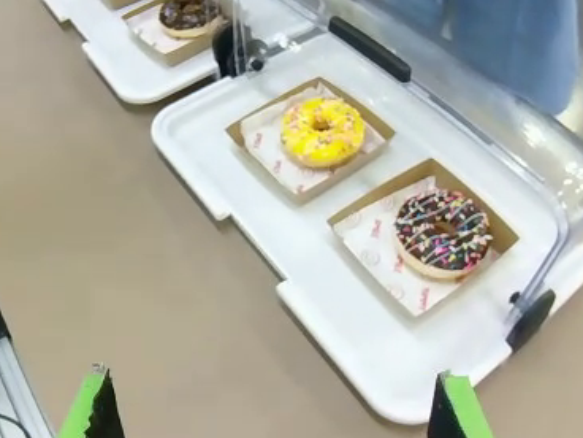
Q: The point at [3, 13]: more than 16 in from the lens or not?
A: Yes.
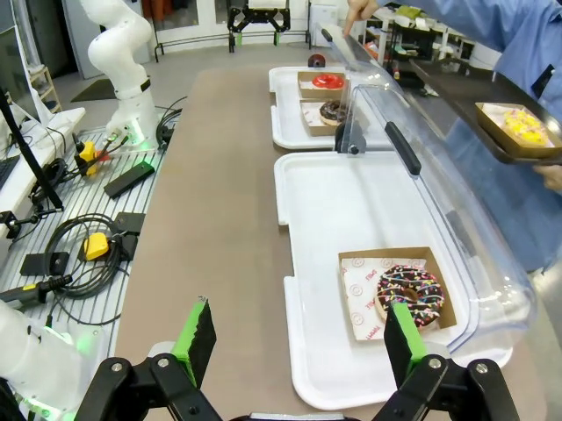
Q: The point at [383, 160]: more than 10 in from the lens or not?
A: Yes.
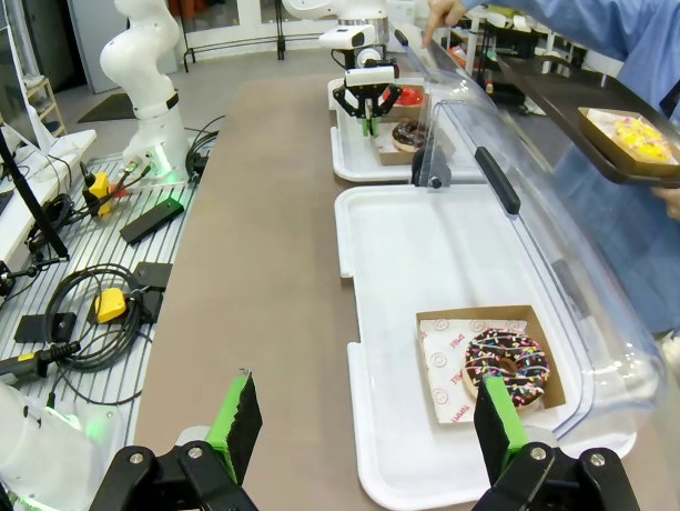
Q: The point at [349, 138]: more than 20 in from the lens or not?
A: Yes.
